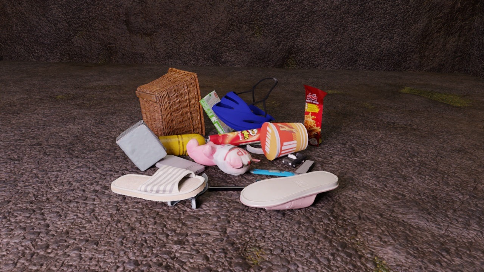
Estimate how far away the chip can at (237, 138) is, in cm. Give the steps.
Edges: (209, 140), (260, 133)
Actual size across the line of sight ≈ 18.0 cm
Apparent size = √((260 − 209)² + (140 − 133)²) = 51 px
Focal length ≈ 350 px
Distance from the camera = focal length × actual size / apparent size = 350 × 18.0 / 51 = 123.5 cm
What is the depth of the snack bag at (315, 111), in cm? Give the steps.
Edges: (315, 87), (315, 146)
Actual size across the line of sight ≈ 21.6 cm
Apparent size = 146 − 87 = 59 px
Distance from the camera = focal length × actual size / apparent size = 350 × 21.6 / 59 = 128.1 cm
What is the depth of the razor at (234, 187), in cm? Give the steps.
Edges: (208, 188), (261, 180)
Actual size across the line of sight ≈ 14.4 cm
Apparent size = √((261 − 208)² + (188 − 180)²) = 54 px
Distance from the camera = focal length × actual size / apparent size = 350 × 14.4 / 54 = 93.3 cm
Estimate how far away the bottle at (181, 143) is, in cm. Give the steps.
Edges: (163, 145), (205, 142)
Actual size across the line of sight ≈ 14.1 cm
Apparent size = √((205 − 163)² + (145 − 142)²) = 42 px
Distance from the camera = focal length × actual size / apparent size = 350 × 14.1 / 42 = 117.5 cm
